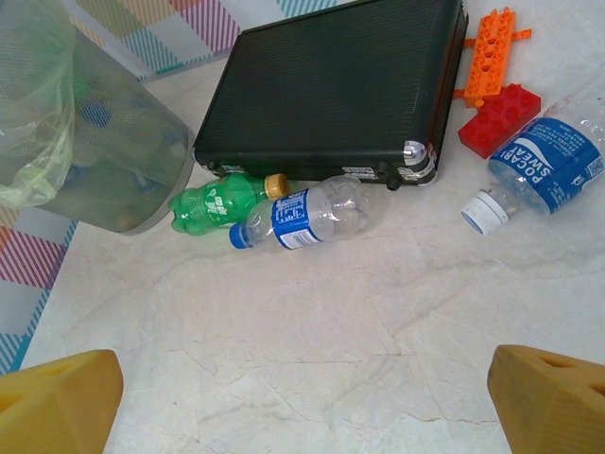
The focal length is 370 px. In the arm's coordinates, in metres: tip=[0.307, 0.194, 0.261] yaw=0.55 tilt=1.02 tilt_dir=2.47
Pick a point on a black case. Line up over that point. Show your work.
Black case: pixel (330, 85)
Going straight down, the gripper lands at: (458, 398)
Offset right in the picture ≈ -0.059 m
Offset up in the picture ≈ 0.298 m
Picture right, in the arm's axes = (cos(yaw), sin(yaw)) = (cos(0.55), sin(0.55)) = (0.853, 0.523)
Picture up, in the arm's axes = (-sin(yaw), cos(yaw)) = (-0.523, 0.853)
Move = offset right × picture right + offset up × picture up = -0.059 × (0.853, 0.523) + 0.298 × (-0.523, 0.853) = (-0.206, 0.223) m
Goal = tip + move = (0.307, 0.194) + (-0.206, 0.223) = (0.101, 0.417) m
Distance to move = √((-0.206)² + 0.223²) = 0.304 m
Lined up already (within 0.02 m)? 0.304 ≥ 0.02, so no
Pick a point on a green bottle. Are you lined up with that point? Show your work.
Green bottle: pixel (220, 200)
Going straight down, the gripper lands at: (458, 398)
Offset right in the picture ≈ -0.206 m
Offset up in the picture ≈ 0.207 m
Picture right, in the arm's axes = (cos(yaw), sin(yaw)) = (cos(0.55), sin(0.55)) = (0.853, 0.523)
Picture up, in the arm's axes = (-sin(yaw), cos(yaw)) = (-0.523, 0.853)
Move = offset right × picture right + offset up × picture up = -0.206 × (0.853, 0.523) + 0.207 × (-0.523, 0.853) = (-0.284, 0.069) m
Goal = tip + move = (0.307, 0.194) + (-0.284, 0.069) = (0.023, 0.263) m
Distance to move = √((-0.284)² + 0.069²) = 0.292 m
Lined up (within 0.02 m)? 0.292 ≥ 0.02, so no
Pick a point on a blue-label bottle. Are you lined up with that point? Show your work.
Blue-label bottle: pixel (307, 216)
Going straight down, the gripper lands at: (458, 398)
Offset right in the picture ≈ -0.097 m
Offset up in the picture ≈ 0.159 m
Picture right, in the arm's axes = (cos(yaw), sin(yaw)) = (cos(0.55), sin(0.55)) = (0.853, 0.523)
Picture up, in the arm's axes = (-sin(yaw), cos(yaw)) = (-0.523, 0.853)
Move = offset right × picture right + offset up × picture up = -0.097 × (0.853, 0.523) + 0.159 × (-0.523, 0.853) = (-0.166, 0.085) m
Goal = tip + move = (0.307, 0.194) + (-0.166, 0.085) = (0.141, 0.279) m
Distance to move = √((-0.166)² + 0.085²) = 0.186 m
Lined up (within 0.02 m)? 0.186 ≥ 0.02, so no
